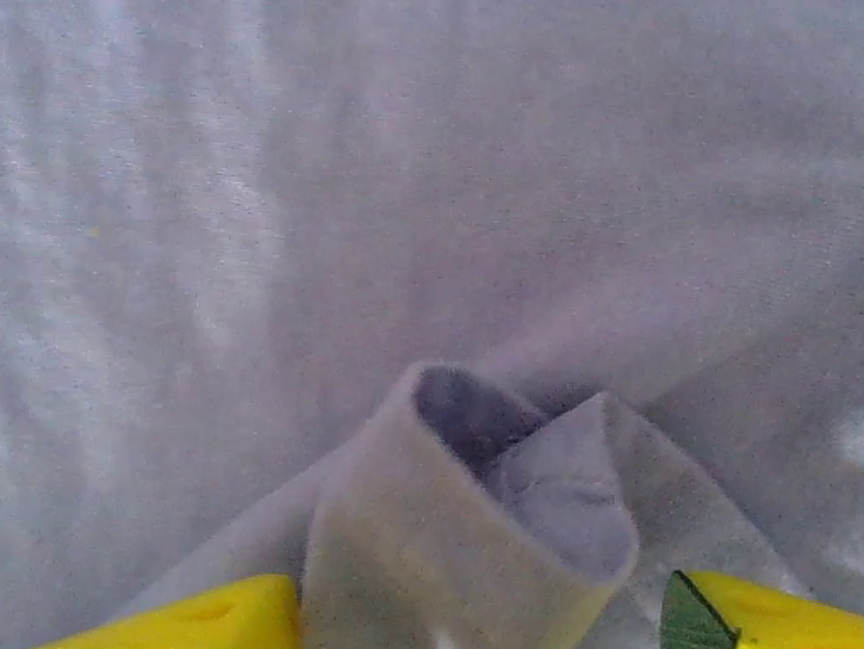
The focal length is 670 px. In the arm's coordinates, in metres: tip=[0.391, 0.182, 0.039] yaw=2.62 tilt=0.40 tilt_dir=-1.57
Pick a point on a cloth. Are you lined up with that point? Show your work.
Cloth: at (462, 525)
Where the gripper would land: (481, 609)
Error right in the picture ≈ -0.001 m
Error up in the picture ≈ 0.014 m
Picture right, in the arm's axes = (cos(yaw), sin(yaw)) = (cos(2.62), sin(2.62)) = (-0.867, 0.498)
Picture up, in the arm's axes = (-sin(yaw), cos(yaw)) = (-0.498, -0.867)
Move = error right * picture right + error up * picture up = -0.001 * (-0.867, 0.498) + 0.014 * (-0.498, -0.867) = (-0.006, -0.013) m
New position = tip + move = (0.391, 0.182) + (-0.006, -0.013) = (0.385, 0.169) m
Length of the move = sqrt((-0.006)^2 + (-0.013)^2) = 0.014 m
Lined up (within 0.02 m)? 0.014 < 0.02, so yes
